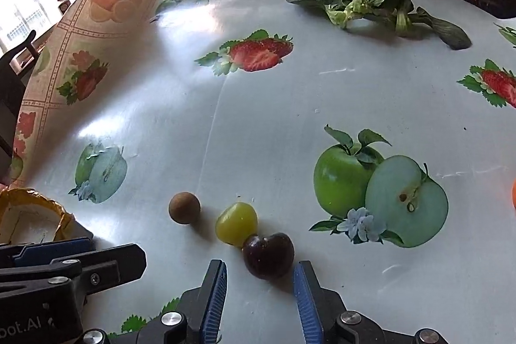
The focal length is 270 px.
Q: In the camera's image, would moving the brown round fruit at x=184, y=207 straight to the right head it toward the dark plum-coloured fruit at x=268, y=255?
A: yes
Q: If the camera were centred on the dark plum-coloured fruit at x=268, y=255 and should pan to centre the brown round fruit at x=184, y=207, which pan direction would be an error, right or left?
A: right
